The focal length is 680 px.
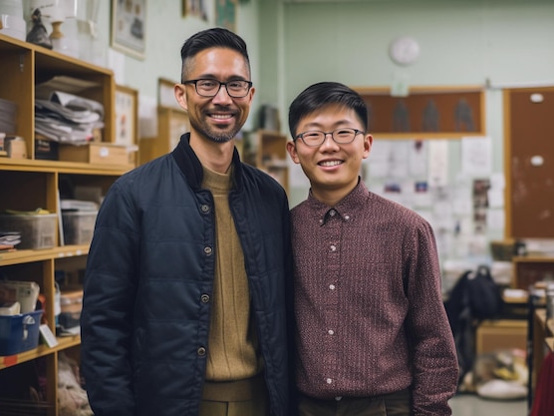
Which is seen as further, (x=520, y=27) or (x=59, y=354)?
(x=520, y=27)

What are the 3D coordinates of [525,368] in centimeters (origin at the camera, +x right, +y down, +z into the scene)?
(191, 123, 516)

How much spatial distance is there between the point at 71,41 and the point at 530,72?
4.58m

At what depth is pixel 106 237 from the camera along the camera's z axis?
1.57 m

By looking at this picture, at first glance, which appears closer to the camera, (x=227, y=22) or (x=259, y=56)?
(x=227, y=22)

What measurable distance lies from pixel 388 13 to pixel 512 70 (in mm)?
1227

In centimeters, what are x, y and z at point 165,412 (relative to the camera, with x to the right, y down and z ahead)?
(-26, 47, 156)

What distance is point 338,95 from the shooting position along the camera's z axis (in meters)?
1.77

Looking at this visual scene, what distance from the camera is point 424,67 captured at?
6.11m

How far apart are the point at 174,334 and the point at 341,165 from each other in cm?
60

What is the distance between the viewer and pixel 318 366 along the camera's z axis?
5.47ft

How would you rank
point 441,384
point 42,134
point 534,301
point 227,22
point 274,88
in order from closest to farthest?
point 441,384 < point 42,134 < point 534,301 < point 227,22 < point 274,88

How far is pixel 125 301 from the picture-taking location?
157 centimetres

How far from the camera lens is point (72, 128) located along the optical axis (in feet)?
8.35

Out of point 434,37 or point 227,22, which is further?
point 434,37

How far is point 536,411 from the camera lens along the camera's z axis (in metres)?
2.98

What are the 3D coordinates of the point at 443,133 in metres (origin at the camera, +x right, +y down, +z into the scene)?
(1.51, -0.68, 6.10)

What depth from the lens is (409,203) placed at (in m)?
6.19

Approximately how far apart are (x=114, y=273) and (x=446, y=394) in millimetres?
848

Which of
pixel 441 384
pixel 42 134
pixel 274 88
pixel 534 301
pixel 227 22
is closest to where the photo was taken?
pixel 441 384

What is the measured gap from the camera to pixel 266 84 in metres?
6.04

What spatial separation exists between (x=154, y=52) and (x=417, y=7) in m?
3.07

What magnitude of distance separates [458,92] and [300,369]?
15.9 ft
